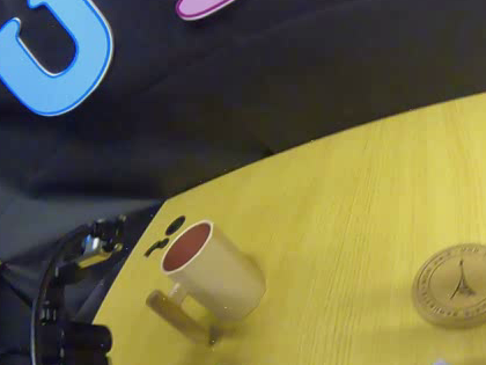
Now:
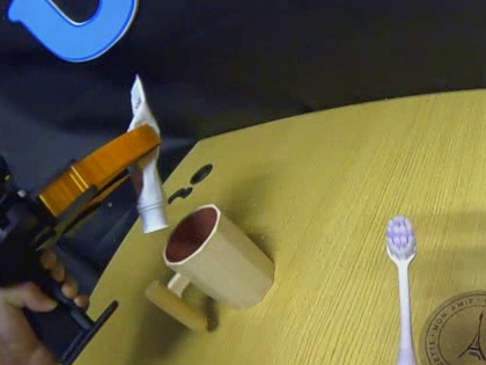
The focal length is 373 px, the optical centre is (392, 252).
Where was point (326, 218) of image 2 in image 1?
[305, 229]
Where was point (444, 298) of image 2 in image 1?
[426, 257]
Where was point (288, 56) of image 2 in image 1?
[247, 99]
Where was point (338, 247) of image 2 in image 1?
[321, 247]
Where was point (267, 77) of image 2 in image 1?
[229, 122]
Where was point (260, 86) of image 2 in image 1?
[223, 132]
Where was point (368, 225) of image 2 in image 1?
[344, 225]
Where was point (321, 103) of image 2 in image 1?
[279, 143]
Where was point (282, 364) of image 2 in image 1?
[289, 351]
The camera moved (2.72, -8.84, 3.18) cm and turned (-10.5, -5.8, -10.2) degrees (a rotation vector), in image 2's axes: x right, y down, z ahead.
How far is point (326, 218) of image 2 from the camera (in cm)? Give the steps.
In image 1: (305, 229)
Lens distortion: too large to triangulate
Estimated depth ≈ 42.8 cm
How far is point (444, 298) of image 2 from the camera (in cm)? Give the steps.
In image 1: (426, 257)
Lens distortion: too large to triangulate
Estimated depth ≈ 30.9 cm
